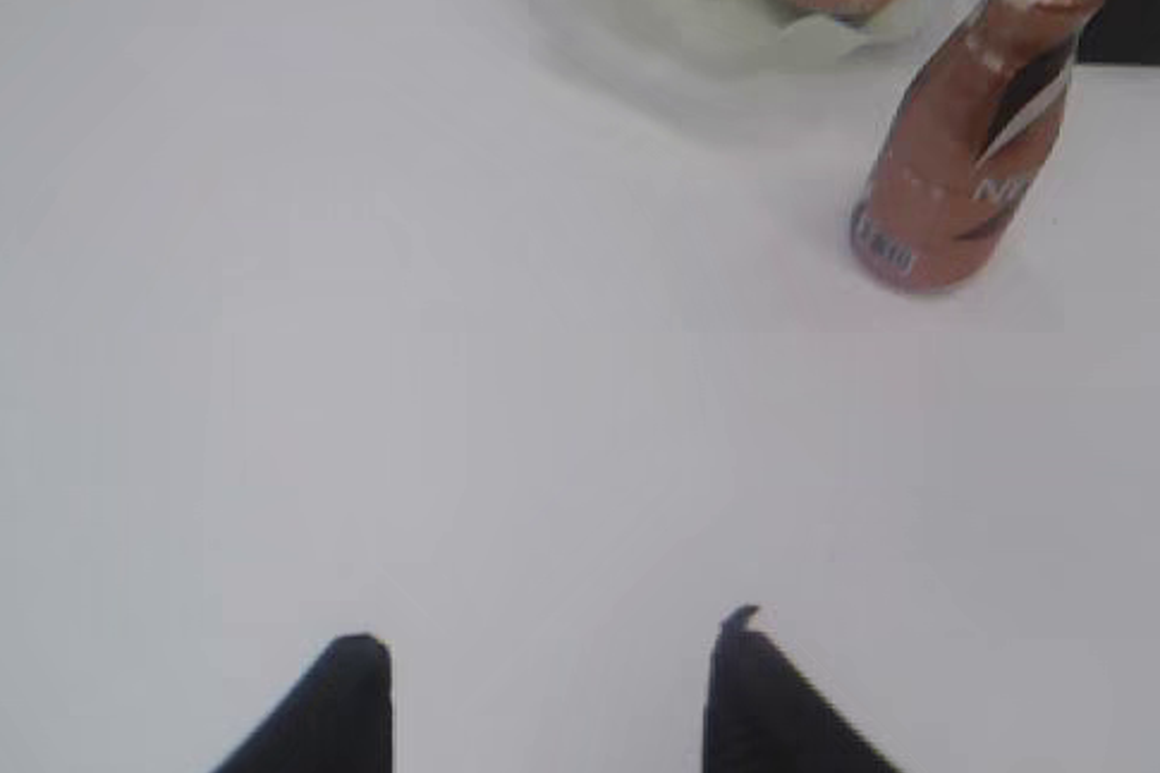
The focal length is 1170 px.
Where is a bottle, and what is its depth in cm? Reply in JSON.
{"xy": [977, 123], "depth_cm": 41.1}
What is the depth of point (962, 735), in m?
0.374
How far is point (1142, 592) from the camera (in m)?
0.408
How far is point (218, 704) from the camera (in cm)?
36.4
